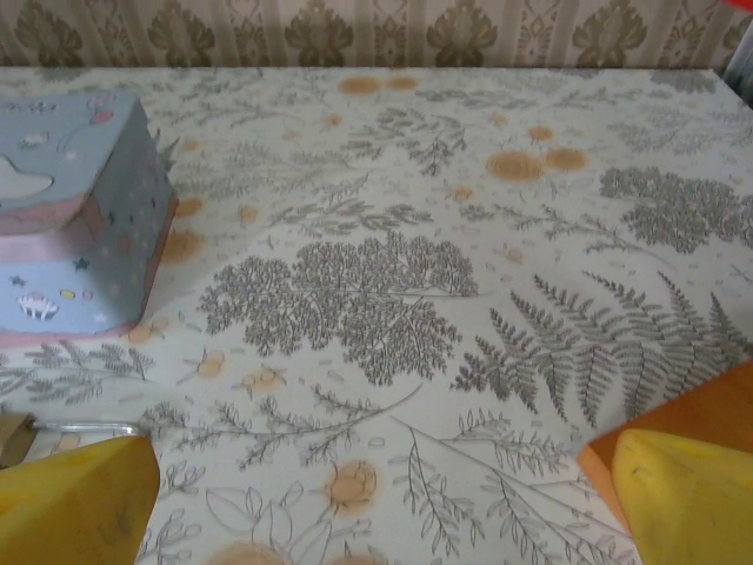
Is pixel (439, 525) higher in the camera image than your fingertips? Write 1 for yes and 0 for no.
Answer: 0
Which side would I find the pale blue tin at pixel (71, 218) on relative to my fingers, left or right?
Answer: left
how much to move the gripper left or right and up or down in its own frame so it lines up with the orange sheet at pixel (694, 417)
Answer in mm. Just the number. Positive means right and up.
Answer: [129, -58]
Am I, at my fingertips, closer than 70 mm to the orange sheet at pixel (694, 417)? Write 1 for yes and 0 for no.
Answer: 0
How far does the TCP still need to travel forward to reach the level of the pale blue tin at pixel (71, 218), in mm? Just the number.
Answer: 117
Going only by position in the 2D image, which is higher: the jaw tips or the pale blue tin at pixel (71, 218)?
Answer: the pale blue tin at pixel (71, 218)
